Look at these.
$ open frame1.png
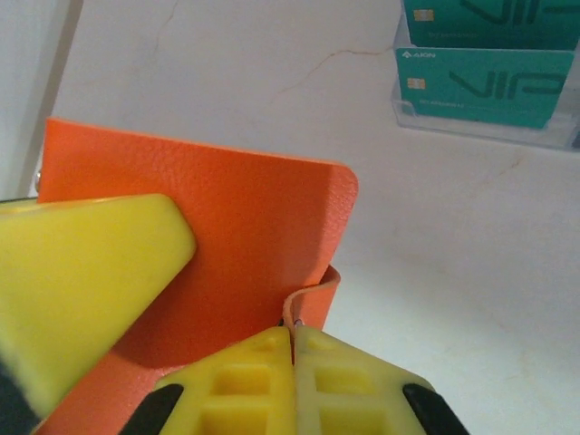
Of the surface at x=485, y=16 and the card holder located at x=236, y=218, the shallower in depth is the card holder located at x=236, y=218.
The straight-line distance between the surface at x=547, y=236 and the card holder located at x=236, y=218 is 19.8 centimetres.
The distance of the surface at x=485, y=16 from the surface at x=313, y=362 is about 20.1 centimetres.
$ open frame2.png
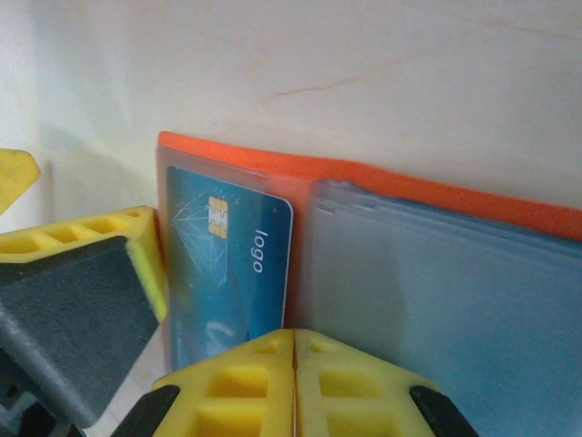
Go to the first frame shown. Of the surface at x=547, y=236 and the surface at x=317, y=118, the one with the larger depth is the surface at x=317, y=118.
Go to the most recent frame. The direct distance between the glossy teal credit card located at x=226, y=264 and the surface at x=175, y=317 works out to 4.3 centimetres.
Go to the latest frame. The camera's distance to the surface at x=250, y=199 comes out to 9.9 centimetres.
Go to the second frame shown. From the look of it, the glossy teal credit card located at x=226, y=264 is 11.0 centimetres from the camera.
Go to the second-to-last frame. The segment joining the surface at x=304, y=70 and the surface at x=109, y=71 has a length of 27.6 centimetres.
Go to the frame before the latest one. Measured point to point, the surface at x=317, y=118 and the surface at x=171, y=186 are 22.3 centimetres apart.
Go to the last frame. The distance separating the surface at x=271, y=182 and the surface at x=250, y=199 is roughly 0.8 centimetres.
